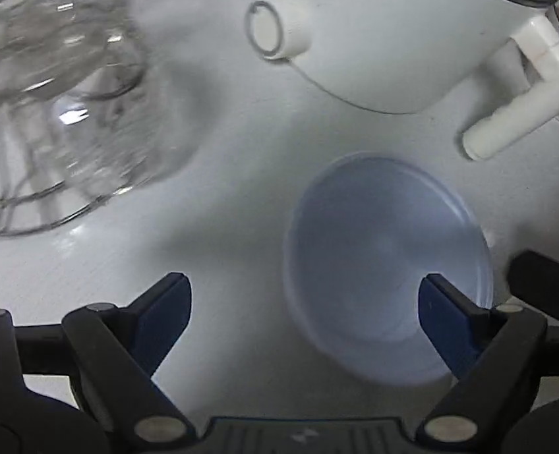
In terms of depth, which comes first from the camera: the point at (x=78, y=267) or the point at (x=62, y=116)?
The point at (x=62, y=116)

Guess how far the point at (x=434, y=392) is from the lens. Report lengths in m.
Approx. 0.270 m

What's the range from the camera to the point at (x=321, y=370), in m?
Approx. 0.253 m

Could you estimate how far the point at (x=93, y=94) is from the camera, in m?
Approx. 0.163 m

